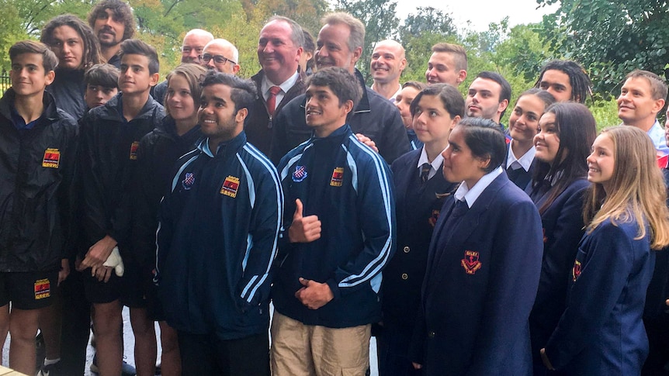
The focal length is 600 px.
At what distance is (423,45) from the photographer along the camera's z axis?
25562mm

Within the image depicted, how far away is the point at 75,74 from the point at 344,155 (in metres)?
2.41

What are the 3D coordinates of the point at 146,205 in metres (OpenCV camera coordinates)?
(-1.09, 0.10, 3.48)

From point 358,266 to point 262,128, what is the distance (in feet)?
4.86

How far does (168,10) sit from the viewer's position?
3139 cm

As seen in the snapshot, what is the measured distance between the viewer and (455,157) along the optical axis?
8.76 feet

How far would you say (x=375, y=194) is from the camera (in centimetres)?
299

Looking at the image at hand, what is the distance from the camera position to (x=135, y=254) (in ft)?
11.6

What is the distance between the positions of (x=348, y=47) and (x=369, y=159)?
128 cm

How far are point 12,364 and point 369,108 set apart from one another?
264 cm

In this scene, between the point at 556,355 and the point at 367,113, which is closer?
the point at 556,355

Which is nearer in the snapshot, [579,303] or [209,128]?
[579,303]

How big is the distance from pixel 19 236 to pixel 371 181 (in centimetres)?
206

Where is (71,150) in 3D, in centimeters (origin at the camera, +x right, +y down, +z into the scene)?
(-160, -23, 366)

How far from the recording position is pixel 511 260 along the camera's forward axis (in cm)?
242

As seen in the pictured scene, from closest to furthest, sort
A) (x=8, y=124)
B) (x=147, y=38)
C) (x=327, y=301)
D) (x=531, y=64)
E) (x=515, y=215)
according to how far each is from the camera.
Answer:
(x=515, y=215) < (x=327, y=301) < (x=8, y=124) < (x=531, y=64) < (x=147, y=38)

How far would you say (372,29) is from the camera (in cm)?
2891

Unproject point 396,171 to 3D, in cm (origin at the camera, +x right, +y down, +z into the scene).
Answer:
(35, -9, 333)

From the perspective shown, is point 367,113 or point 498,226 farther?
point 367,113

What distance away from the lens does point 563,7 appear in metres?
7.82

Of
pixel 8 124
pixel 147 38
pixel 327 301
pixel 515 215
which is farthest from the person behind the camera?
pixel 147 38

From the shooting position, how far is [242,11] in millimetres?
30172

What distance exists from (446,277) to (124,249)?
1.99 m
